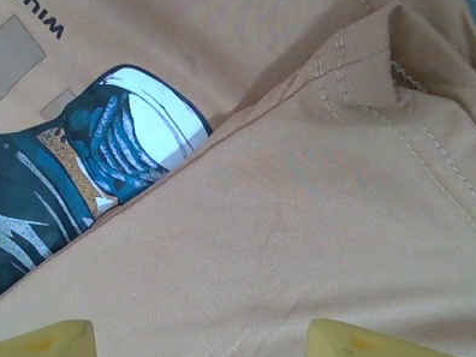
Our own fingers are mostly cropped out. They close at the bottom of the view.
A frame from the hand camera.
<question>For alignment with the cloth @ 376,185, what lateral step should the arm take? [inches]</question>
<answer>right 2.1in</answer>
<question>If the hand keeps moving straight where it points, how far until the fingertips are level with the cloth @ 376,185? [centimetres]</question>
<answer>5.5cm</answer>
